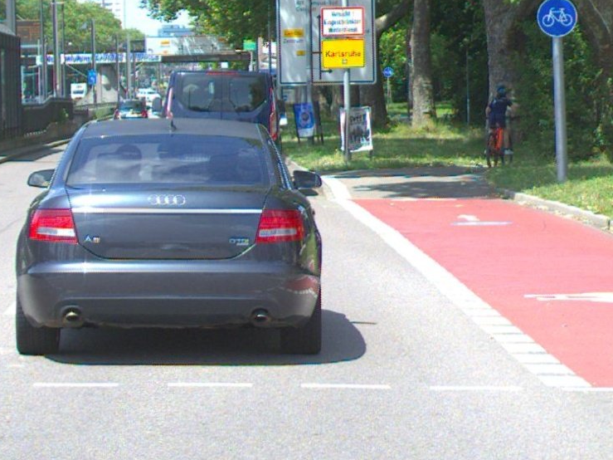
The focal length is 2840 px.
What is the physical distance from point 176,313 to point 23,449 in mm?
3708

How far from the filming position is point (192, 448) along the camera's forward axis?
41.1 ft

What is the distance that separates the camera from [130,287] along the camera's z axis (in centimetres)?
1595

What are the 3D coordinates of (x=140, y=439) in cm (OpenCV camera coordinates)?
(-74, 93, 1277)

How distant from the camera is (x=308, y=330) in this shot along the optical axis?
16.5 m

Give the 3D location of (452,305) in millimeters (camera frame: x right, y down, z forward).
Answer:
(1075, 560, 20977)

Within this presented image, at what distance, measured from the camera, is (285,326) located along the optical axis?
16.3m

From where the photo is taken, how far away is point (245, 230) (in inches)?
635

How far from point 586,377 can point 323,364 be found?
1537mm

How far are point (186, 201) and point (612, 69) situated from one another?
3389cm

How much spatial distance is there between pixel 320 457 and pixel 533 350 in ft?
17.8

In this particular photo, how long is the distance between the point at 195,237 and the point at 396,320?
4.23 meters

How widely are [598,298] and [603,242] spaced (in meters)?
7.15

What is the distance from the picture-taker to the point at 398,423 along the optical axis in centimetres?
1363

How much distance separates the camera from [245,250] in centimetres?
1600

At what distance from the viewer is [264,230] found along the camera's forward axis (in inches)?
631

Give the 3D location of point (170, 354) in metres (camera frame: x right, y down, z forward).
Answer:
(-0.78, 0.72, 16.51)

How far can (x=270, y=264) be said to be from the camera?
1601 centimetres
